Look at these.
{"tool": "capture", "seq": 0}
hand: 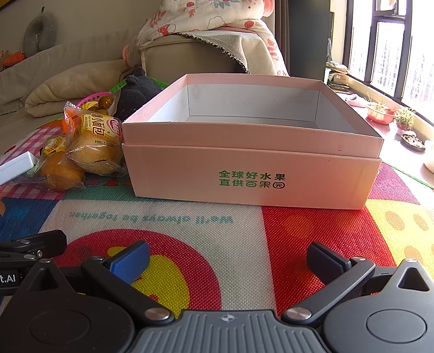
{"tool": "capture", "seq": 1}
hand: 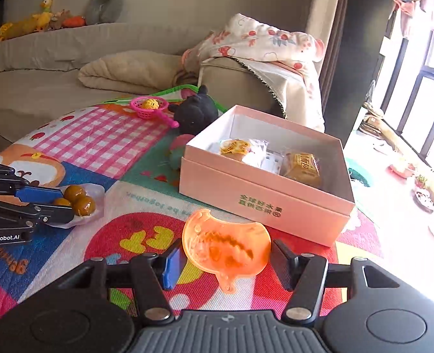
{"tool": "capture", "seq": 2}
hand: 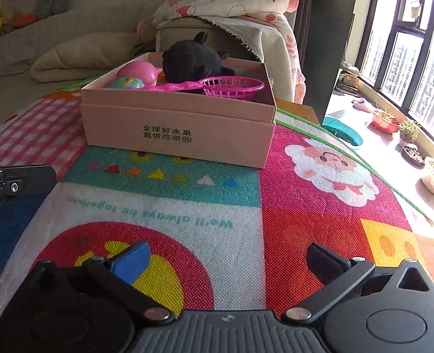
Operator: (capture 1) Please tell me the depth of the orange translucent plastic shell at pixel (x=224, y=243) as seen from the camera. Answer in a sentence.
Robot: From the lens, the orange translucent plastic shell at pixel (x=224, y=243) is about 12.4cm away.
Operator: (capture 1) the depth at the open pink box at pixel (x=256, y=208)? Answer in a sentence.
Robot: The open pink box at pixel (x=256, y=208) sits 26.6cm from the camera.
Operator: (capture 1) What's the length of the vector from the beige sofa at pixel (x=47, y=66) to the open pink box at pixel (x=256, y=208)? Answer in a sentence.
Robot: The vector from the beige sofa at pixel (x=47, y=66) to the open pink box at pixel (x=256, y=208) has a length of 174.8cm.
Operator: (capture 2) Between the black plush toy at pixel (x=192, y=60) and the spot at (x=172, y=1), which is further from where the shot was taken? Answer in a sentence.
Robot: When the spot at (x=172, y=1) and the black plush toy at pixel (x=192, y=60) are compared by camera distance, the farther is the spot at (x=172, y=1).
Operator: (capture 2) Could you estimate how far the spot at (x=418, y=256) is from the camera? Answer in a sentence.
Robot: Looking through the camera, the spot at (x=418, y=256) is about 17.4cm away.
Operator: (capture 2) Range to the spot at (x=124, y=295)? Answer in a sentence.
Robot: The camera sees the spot at (x=124, y=295) at a depth of 6.2cm.
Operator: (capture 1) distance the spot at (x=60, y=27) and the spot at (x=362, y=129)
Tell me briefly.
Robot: The spot at (x=60, y=27) and the spot at (x=362, y=129) are 345.7cm apart.
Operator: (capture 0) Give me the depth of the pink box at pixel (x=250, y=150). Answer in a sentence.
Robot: Measured from the camera, the pink box at pixel (x=250, y=150) is 16.6cm away.
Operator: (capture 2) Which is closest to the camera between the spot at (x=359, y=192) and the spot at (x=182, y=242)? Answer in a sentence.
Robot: The spot at (x=359, y=192) and the spot at (x=182, y=242) differ in depth, and the closer of them is the spot at (x=182, y=242).
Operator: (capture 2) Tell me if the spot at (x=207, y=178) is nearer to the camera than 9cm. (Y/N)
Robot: N
